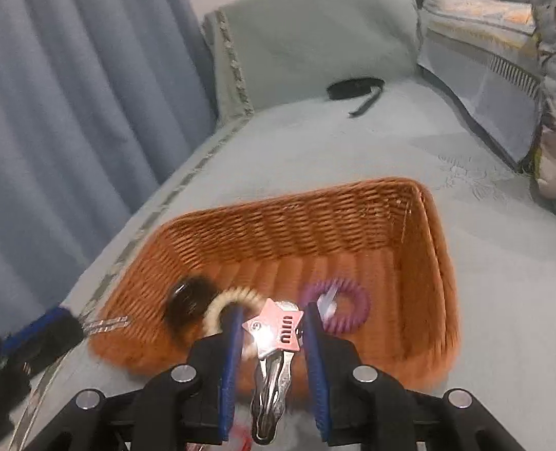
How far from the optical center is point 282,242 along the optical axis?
32.0 centimetres

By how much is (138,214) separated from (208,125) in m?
0.598

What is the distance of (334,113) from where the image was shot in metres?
0.749

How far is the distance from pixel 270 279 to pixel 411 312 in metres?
0.141

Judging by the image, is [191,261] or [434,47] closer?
[191,261]

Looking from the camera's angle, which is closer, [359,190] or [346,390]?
[346,390]

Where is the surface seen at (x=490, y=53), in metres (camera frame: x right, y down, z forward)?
(0.370, -0.307, 0.400)

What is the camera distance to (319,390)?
0.244 ft

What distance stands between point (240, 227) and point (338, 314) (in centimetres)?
15.0

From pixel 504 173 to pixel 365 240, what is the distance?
253 mm

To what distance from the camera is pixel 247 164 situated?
62.8cm

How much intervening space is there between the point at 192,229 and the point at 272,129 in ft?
1.714

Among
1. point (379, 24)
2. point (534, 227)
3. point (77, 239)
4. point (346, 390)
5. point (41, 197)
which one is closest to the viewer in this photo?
point (346, 390)

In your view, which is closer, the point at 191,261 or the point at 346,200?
the point at 346,200

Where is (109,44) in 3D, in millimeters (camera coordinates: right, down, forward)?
(-462, -507, 680)

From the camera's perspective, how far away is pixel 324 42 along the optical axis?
0.938 meters

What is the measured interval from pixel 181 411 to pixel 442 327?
5.35 inches

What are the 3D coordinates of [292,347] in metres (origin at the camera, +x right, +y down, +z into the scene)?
(0.005, 0.043, 0.106)

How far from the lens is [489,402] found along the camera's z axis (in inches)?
5.91

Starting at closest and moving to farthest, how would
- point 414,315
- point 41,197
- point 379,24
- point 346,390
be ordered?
point 346,390
point 414,315
point 41,197
point 379,24

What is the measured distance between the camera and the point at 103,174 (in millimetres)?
683

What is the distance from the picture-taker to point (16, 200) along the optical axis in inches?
18.05

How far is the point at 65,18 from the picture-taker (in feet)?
1.735
